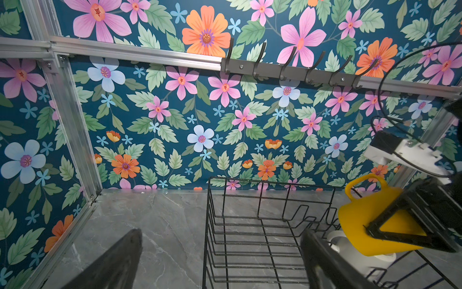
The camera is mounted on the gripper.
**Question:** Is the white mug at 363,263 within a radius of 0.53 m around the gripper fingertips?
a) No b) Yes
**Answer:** b) Yes

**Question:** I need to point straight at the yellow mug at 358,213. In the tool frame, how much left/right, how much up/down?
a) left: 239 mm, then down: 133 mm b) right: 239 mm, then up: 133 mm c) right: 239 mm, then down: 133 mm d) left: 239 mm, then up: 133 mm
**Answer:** c) right: 239 mm, then down: 133 mm

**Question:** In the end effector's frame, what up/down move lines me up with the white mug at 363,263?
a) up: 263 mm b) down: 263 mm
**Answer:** b) down: 263 mm

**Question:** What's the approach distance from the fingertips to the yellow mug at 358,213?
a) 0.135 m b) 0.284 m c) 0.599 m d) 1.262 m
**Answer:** a) 0.135 m

